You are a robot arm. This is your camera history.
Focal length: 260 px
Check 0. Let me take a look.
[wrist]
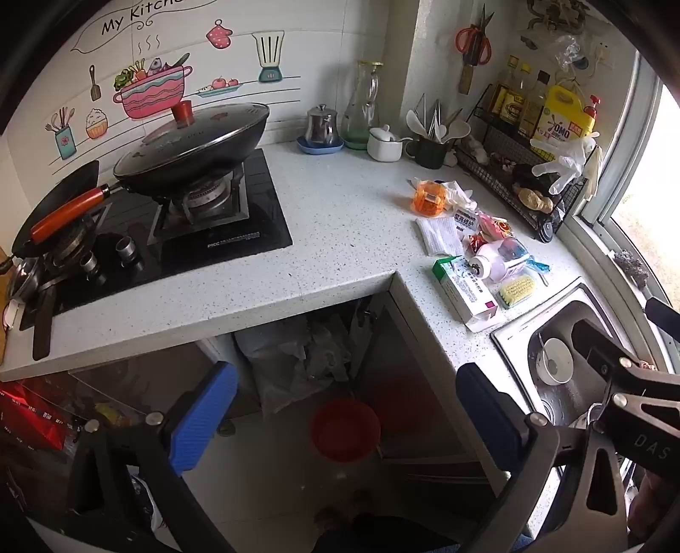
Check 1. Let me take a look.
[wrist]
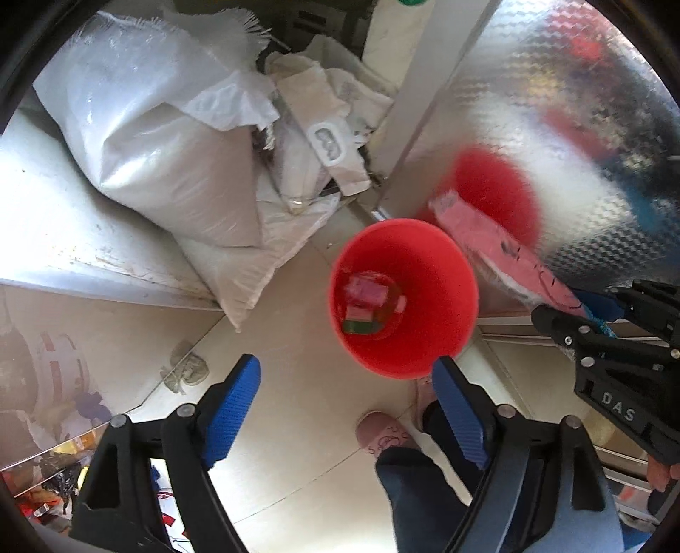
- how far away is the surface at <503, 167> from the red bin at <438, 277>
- About 0.234 meters
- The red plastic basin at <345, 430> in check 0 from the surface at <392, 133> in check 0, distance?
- About 0.975 meters
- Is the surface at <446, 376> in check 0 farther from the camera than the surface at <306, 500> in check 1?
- No
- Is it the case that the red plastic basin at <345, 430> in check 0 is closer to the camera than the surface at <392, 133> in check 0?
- No
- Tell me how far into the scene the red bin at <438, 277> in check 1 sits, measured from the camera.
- About 0.425 meters
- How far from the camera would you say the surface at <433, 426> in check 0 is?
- About 0.423 meters
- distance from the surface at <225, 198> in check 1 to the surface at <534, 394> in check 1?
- About 0.789 meters
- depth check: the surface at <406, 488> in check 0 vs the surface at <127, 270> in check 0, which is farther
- The surface at <406, 488> in check 0
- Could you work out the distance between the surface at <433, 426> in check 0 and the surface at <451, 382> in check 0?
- About 0.183 meters
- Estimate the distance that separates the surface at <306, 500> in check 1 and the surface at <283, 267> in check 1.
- About 0.611 meters
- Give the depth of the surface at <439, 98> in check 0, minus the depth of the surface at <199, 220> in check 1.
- 0.293 meters
